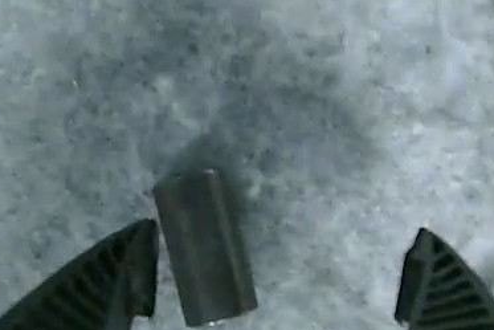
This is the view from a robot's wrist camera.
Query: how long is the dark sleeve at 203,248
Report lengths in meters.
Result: 0.034m
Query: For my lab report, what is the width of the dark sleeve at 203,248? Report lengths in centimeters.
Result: 1.8cm
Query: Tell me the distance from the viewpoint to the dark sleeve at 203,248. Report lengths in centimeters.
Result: 13.9cm
